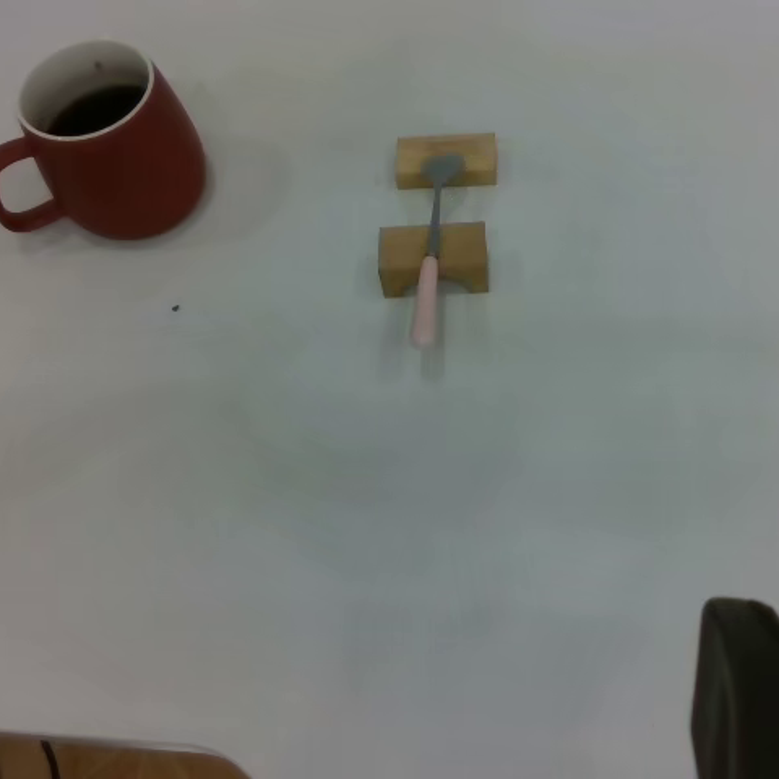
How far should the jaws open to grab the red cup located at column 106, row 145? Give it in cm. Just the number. 10.5
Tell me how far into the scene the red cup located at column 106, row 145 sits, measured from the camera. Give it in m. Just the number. 0.540
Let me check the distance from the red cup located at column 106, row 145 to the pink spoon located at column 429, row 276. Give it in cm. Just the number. 18.9
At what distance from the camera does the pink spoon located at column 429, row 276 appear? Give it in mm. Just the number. 548
